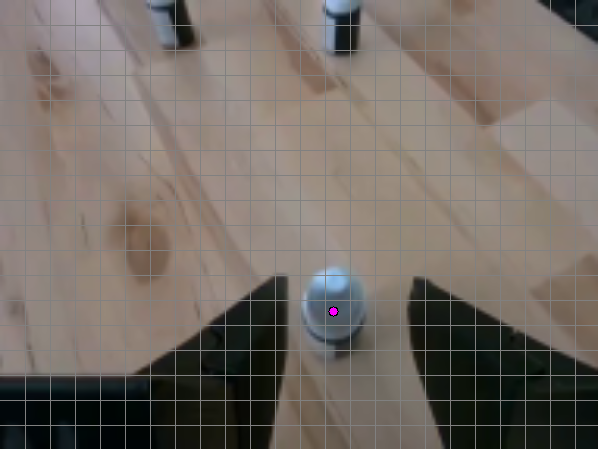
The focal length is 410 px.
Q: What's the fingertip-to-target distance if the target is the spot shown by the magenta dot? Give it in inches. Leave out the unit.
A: 0.3
